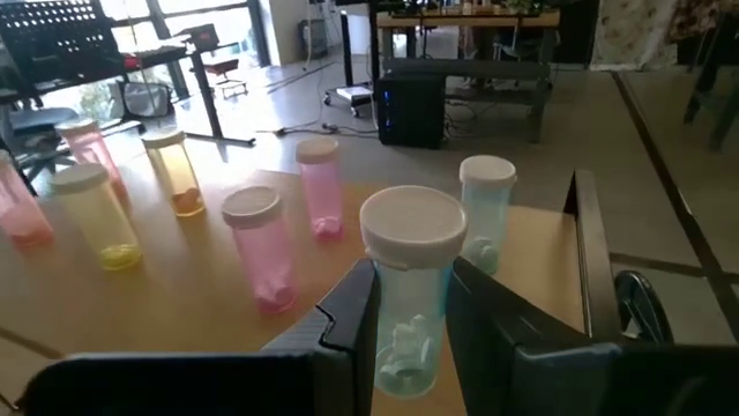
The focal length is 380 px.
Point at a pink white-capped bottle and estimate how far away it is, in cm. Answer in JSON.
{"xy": [316, 151], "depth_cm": 21.0}
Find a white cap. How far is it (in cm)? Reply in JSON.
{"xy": [411, 215], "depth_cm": 9.8}
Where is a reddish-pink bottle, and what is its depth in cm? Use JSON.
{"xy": [81, 132], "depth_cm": 27.9}
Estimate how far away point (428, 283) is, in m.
0.096
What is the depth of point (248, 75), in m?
4.925
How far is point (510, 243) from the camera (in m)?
0.231
